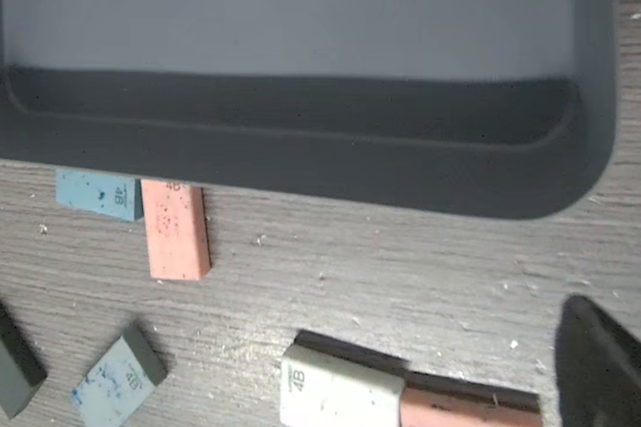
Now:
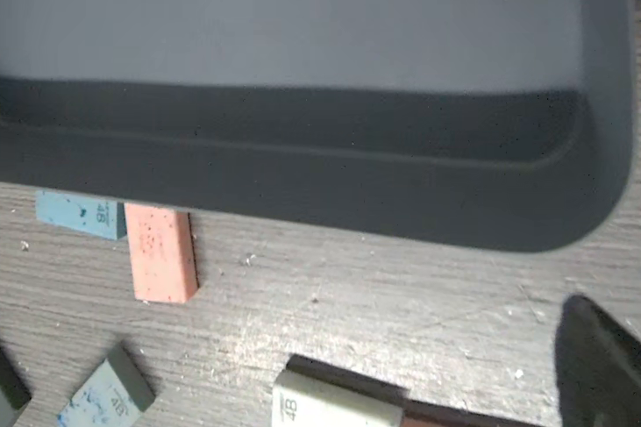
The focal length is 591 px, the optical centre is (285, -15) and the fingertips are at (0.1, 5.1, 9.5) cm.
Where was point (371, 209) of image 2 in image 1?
[377, 185]
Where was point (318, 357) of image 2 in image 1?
[324, 332]
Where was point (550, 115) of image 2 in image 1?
[544, 101]
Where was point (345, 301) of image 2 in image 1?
[351, 278]
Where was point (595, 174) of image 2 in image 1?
[583, 154]
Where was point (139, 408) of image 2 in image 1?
[153, 382]
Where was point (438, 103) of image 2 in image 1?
[440, 91]
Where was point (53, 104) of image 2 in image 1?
[74, 93]
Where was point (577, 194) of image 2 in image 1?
[566, 172]
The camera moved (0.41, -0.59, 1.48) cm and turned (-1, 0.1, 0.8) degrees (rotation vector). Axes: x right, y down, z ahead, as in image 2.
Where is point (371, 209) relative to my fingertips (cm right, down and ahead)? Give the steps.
Match in image 1: (377, 185)
Lens distortion: small
Without the rotation = (377, 185) rotated by (1, -0.1, -0.8) degrees = (378, 172)
Shift in y = 172 − 209 = -37 px
Pixels from centre = 172 − (-15) = 187 px
Depth = (focal length × move down − pixels from centre × move ahead) / shift = (591 × (-0.59) − 187 × 1.48) / (-37) = (-348.69 − 276.76) / (-37) = -625.45 / (-37) = 16.9 cm
Right of the camera ≈ 2.5 cm
Down from the camera ≈ 6.0 cm
Offset = (right, down, depth) − fingertips = (2.5, 6.0, 16.9) − (0.1, 5.1, 9.5) = (2.4, 0.9, 7.4) cm
Between the fingers? no
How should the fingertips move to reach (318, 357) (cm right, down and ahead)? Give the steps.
Match in image 1: (324, 332)
Lens distortion: small
Without the rotation = (324, 332) rotated by (1, -0.1, -0.8) degrees = (327, 318)
Shift in y = 318 − 357 = -39 px
Pixels from centre = 318 − (-15) = 333 px
Depth = (focal length × move down − pixels from centre × move ahead) / shift = (591 × (-0.59) − 333 × 1.48) / (-39) = (-348.69 − 492.84) / (-39) = -841.53 / (-39) = 21.6 cm
Right of the camera ≈ 1.2 cm
Down from the camera ≈ 12.7 cm
Offset = (right, down, depth) − fingertips = (1.2, 12.7, 21.6) − (0.1, 5.1, 9.5) = (1.1, 7.6, 12.1) cm
Between the fingers? no
